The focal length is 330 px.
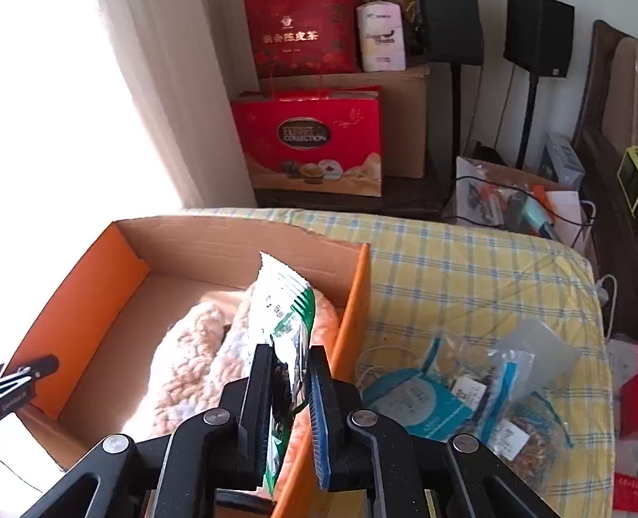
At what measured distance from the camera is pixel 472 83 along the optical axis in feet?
2.664

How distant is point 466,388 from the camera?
0.224 metres

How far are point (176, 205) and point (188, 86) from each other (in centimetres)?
20.2

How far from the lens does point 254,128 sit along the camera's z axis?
2.229ft

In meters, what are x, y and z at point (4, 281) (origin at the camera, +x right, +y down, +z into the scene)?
(-0.512, 0.034, 0.356)

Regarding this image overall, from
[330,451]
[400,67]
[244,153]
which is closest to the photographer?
[330,451]

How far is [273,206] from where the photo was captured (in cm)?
77.2

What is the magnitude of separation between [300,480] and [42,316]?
0.978ft

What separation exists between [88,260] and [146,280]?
9.1 centimetres

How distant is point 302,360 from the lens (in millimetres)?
106

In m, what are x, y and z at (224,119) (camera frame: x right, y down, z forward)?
(-0.172, -0.262, 0.562)

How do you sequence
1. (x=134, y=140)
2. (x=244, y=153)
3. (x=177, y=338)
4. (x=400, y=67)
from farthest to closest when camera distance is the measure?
1. (x=244, y=153)
2. (x=400, y=67)
3. (x=134, y=140)
4. (x=177, y=338)

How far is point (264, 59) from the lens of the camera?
24.72 inches

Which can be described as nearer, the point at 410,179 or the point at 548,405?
the point at 548,405

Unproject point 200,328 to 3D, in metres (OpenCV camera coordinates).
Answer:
(-0.110, 0.065, 0.291)

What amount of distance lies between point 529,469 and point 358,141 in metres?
0.626

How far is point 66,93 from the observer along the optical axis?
31.7 centimetres

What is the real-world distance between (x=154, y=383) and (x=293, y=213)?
0.913 ft

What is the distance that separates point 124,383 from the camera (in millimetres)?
284

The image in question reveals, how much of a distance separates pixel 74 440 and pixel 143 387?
0.100m

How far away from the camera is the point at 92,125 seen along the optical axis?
1.230 ft

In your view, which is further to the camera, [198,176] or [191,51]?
[198,176]

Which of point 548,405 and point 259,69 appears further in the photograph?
point 259,69
